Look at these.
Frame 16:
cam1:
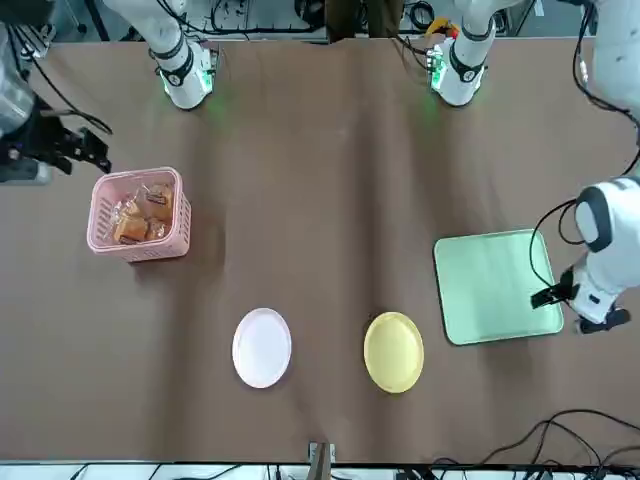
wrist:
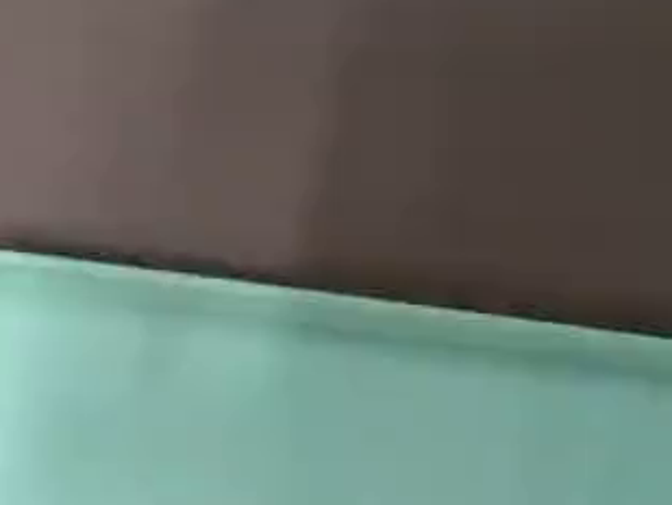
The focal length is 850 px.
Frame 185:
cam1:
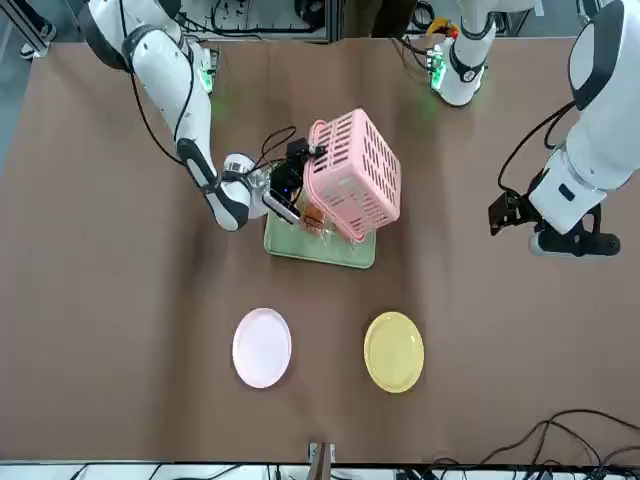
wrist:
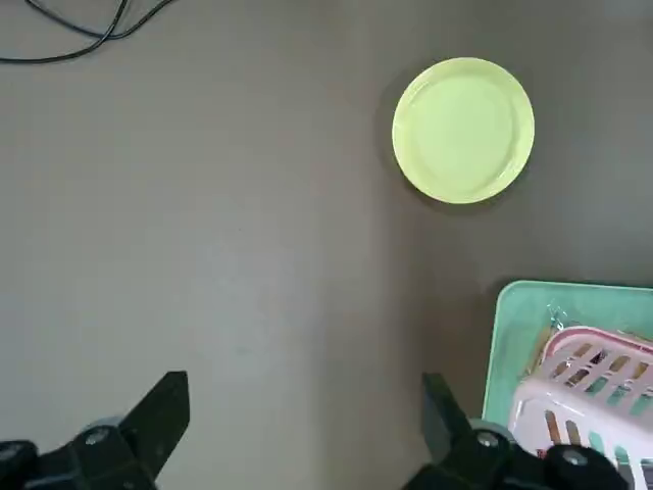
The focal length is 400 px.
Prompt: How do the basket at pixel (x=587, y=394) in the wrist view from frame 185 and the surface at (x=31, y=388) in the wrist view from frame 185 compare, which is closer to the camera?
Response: basket at pixel (x=587, y=394) in the wrist view from frame 185

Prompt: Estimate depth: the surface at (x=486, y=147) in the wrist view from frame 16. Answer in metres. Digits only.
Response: 0.231

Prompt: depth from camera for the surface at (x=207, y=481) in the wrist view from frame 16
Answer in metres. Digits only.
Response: 0.224

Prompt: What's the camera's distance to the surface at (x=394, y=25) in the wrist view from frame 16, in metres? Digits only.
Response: 0.230

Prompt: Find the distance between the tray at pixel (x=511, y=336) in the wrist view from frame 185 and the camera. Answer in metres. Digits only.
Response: 0.563

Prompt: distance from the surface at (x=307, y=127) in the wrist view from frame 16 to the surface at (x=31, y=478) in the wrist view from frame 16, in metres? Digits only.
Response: 0.121

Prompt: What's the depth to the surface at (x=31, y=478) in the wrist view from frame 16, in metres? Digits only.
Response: 0.221

